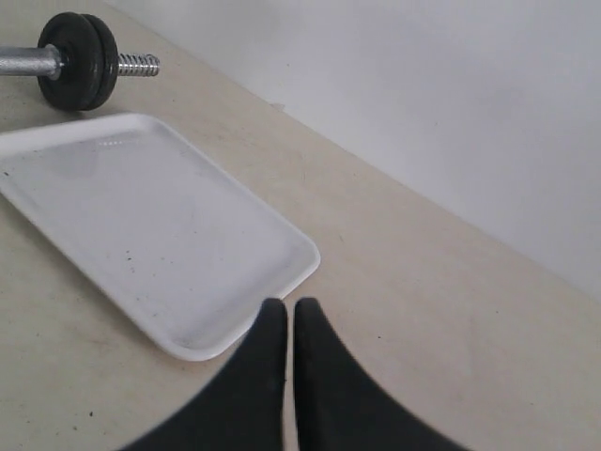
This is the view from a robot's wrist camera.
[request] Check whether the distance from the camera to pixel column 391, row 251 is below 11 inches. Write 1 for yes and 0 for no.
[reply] 0
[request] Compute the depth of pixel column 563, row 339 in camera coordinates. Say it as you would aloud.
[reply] twenty-one inches
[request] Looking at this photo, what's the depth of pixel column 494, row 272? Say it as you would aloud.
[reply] twenty-three inches
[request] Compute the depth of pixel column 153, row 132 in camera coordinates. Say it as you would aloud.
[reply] nineteen inches
